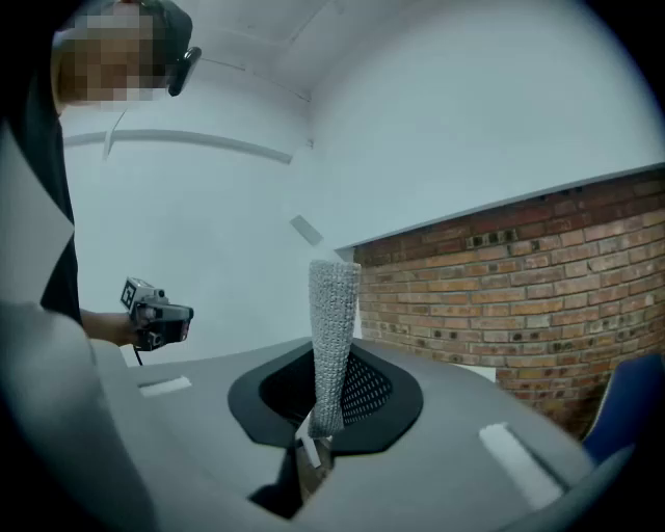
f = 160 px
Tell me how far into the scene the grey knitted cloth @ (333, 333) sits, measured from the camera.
The camera is 7.2 centimeters from the grey knitted cloth @ (333, 333).
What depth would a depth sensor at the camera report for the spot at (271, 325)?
81.1 centimeters, roughly.
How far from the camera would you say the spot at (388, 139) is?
The depth is 63.9 centimeters.
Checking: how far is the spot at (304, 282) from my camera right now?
97.7 centimeters from the camera.
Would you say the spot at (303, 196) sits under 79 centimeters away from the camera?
No.
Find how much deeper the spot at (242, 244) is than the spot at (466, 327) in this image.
It's 23.9 centimeters deeper.
